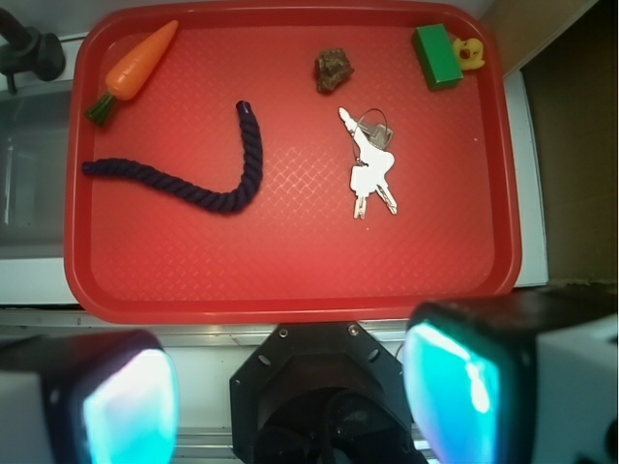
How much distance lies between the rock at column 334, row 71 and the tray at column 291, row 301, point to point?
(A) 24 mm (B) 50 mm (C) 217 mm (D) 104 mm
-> (C) 217 mm
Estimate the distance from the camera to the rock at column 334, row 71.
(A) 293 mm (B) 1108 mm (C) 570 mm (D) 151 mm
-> (A) 293 mm
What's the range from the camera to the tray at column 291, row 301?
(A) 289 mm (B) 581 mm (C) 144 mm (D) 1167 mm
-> (A) 289 mm
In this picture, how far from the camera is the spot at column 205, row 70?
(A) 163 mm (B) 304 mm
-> (B) 304 mm
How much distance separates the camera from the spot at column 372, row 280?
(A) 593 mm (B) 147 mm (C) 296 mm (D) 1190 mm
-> (C) 296 mm
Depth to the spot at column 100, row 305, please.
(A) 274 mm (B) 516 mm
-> (A) 274 mm
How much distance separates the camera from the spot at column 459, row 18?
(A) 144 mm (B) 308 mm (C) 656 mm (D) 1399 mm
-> (B) 308 mm
